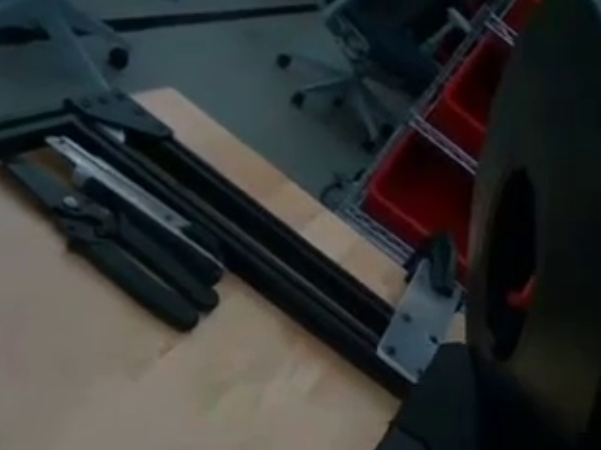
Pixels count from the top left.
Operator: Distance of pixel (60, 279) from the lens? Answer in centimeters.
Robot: ~40.3 centimeters
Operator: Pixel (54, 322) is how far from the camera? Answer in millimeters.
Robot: ~377 millimeters
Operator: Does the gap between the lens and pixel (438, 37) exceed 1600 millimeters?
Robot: yes
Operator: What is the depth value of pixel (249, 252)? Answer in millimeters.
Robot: ~491 millimeters
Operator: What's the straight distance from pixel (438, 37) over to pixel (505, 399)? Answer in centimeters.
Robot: ~303.1 centimeters
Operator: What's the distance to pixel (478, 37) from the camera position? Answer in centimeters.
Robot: ~165.2 centimeters
